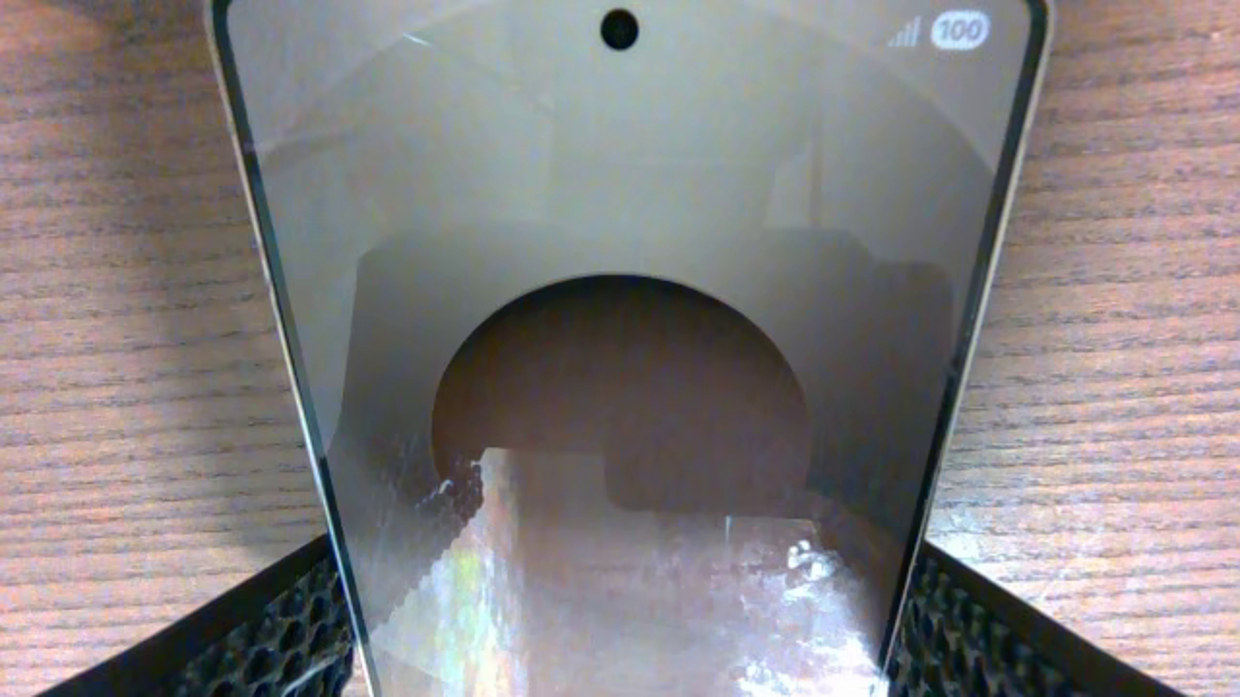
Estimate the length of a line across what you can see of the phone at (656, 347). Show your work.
Physical size ≈ 8.1 cm
Edges: (285, 347), (971, 347)
Size in the image = 971 - 285 = 686 px
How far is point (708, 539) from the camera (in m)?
0.084
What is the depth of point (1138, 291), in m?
0.076
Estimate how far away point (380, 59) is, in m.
0.060
